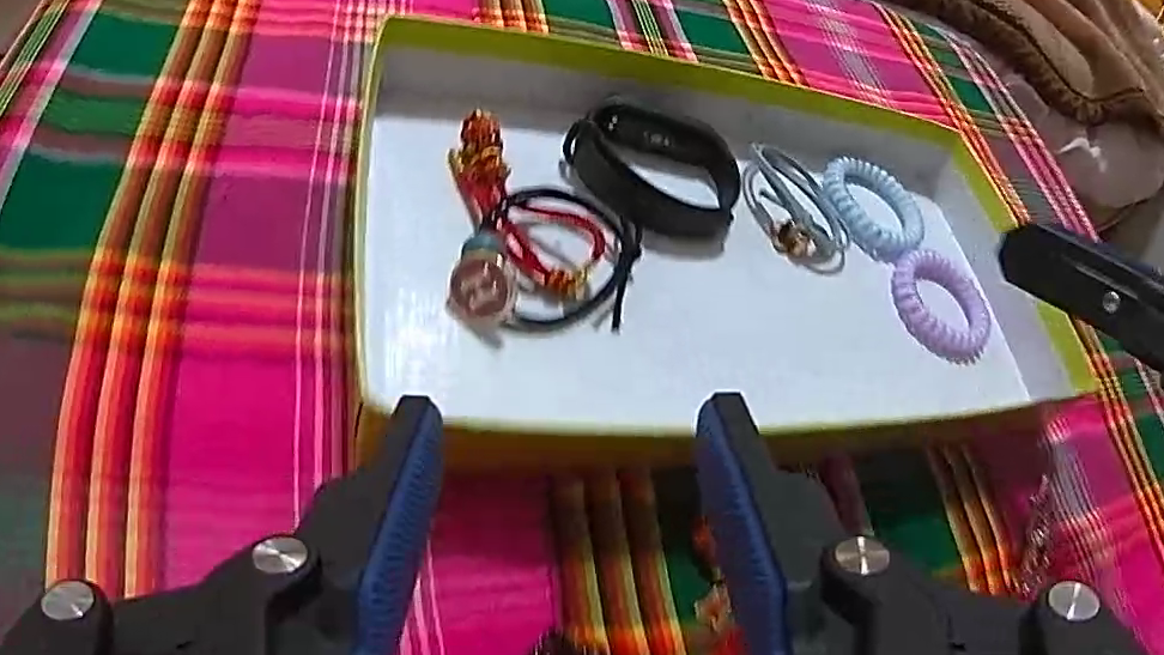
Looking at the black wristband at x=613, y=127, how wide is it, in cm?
To grasp the black wristband at x=613, y=127, the gripper must open about 6.9 cm.
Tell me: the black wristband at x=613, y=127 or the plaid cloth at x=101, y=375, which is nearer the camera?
Between the black wristband at x=613, y=127 and the plaid cloth at x=101, y=375, the one closer to the camera is the plaid cloth.
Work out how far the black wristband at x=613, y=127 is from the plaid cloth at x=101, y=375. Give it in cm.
From the black wristband at x=613, y=127 to the plaid cloth at x=101, y=375 it is 19.5 cm.
